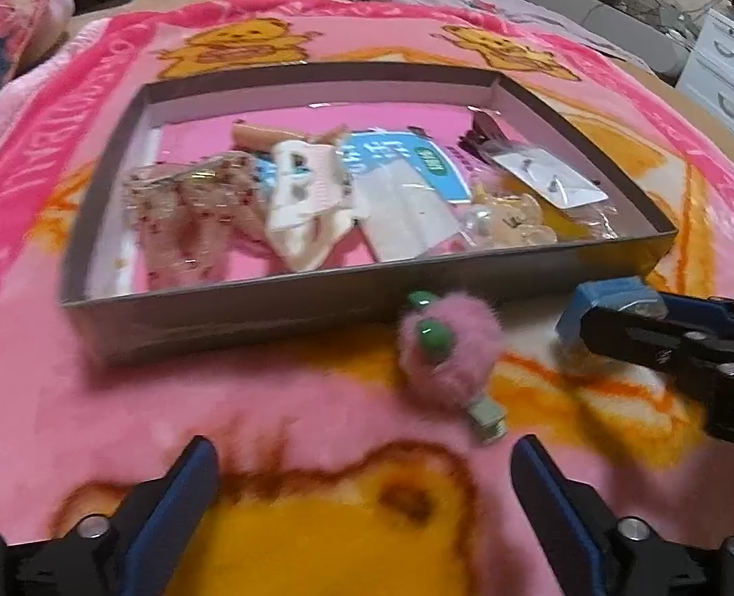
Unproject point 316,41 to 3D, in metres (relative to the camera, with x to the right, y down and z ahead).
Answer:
(-0.059, -0.314, 0.439)

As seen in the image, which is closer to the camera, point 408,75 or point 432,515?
point 432,515

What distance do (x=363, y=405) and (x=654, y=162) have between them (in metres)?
0.41

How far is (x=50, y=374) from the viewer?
0.464 ft

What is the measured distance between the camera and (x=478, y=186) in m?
0.24

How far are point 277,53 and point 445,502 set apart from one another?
45.0cm

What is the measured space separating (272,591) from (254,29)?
23.32 inches

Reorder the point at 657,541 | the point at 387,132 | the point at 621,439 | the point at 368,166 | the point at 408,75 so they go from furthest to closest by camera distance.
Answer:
1. the point at 408,75
2. the point at 387,132
3. the point at 368,166
4. the point at 621,439
5. the point at 657,541

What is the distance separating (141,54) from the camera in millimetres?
411

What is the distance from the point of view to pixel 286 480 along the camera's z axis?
12.7 centimetres

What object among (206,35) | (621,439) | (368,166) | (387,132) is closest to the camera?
(621,439)

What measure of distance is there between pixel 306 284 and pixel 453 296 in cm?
5.2

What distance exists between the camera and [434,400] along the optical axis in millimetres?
142

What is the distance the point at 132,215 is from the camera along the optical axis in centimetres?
19.4

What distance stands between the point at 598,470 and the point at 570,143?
0.773ft

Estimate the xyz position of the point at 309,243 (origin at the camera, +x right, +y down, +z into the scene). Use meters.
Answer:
(-0.024, -0.023, 0.173)

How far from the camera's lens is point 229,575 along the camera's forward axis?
10.2cm

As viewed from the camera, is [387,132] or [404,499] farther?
[387,132]

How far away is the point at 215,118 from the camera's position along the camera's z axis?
0.29 m

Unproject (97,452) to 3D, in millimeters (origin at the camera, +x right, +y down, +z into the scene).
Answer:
(-99, 54, 123)

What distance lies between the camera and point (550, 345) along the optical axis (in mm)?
177

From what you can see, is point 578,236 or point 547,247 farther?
point 578,236

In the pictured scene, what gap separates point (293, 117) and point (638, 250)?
24.9cm
